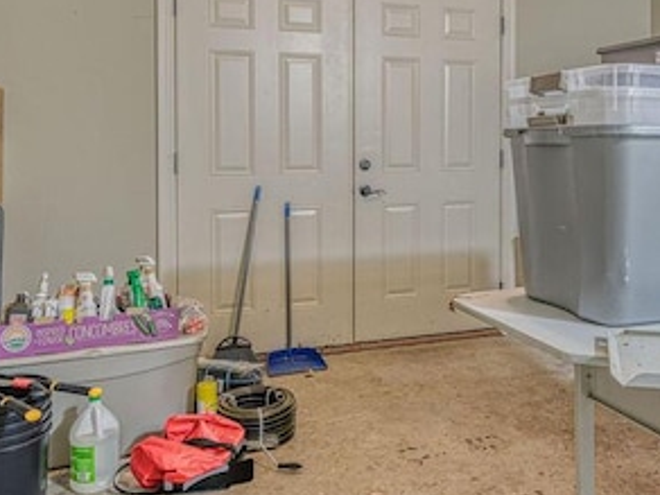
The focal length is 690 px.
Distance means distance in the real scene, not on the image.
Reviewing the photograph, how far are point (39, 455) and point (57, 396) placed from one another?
29cm

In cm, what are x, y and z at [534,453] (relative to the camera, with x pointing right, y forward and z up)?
(74, 253, -73)

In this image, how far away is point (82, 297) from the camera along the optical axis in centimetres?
266

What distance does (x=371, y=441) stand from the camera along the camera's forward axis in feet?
8.89

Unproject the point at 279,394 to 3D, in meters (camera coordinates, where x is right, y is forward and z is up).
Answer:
(-0.19, 2.87, -0.57)

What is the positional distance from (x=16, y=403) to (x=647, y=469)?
6.69 feet

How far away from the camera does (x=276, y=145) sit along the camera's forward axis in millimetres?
3662

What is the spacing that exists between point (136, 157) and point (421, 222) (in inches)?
62.1

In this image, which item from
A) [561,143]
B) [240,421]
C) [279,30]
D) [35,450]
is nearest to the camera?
[561,143]

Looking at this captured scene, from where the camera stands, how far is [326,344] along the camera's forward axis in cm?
388

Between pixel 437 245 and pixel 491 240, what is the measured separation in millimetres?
362

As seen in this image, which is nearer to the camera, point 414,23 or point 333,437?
point 333,437

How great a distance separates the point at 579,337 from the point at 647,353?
145 millimetres

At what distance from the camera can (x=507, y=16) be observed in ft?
12.8

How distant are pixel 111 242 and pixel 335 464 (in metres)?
1.65

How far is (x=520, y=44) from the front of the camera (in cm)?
397

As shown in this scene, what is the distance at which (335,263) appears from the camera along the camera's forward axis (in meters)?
3.84

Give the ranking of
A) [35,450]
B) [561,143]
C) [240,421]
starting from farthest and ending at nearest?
[240,421], [35,450], [561,143]

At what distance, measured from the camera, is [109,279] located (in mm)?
2711

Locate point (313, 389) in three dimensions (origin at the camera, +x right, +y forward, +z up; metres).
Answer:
(-0.06, 3.30, -0.64)

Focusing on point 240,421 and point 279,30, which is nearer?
point 240,421

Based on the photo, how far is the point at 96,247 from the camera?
11.5 feet

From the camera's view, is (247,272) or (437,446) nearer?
(437,446)
